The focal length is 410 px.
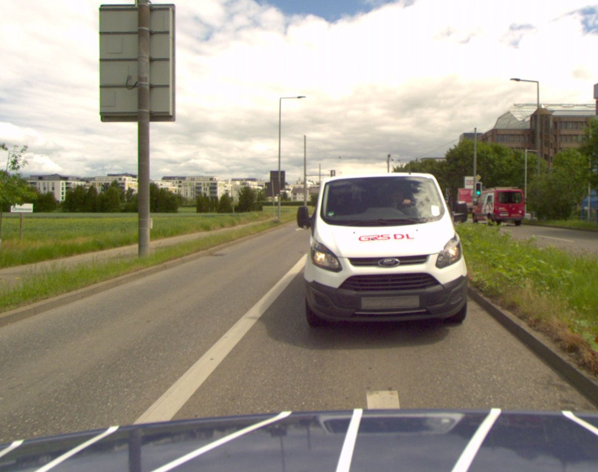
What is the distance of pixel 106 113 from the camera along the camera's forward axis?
41.7 feet

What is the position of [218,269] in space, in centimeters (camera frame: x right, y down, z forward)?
(-198, 84, 1109)

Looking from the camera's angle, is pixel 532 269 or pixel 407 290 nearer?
pixel 407 290

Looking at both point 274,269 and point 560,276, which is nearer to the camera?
point 560,276

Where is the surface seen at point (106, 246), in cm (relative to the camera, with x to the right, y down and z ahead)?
(-915, 44, 2170)

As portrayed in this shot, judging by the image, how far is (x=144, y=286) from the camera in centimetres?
932

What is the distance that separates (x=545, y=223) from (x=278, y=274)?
2140 cm

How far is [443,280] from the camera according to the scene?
440 cm

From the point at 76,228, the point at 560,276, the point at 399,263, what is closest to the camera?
the point at 399,263

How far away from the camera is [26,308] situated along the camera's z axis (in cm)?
712

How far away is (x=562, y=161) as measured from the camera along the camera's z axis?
61.5 m

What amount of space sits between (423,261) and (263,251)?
426 inches

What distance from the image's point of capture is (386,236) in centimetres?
467

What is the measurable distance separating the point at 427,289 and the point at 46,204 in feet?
279

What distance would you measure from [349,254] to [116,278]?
6466 millimetres

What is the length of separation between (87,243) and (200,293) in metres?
14.9

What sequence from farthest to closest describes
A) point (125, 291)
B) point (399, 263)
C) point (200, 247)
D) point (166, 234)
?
point (166, 234), point (200, 247), point (125, 291), point (399, 263)

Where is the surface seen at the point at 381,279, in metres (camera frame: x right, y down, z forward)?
(0.88, 0.45, 4.19)

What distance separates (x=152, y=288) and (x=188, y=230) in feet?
79.2

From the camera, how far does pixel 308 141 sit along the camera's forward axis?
187 ft

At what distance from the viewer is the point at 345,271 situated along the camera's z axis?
4246 mm

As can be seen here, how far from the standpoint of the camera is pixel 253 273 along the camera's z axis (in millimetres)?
10256
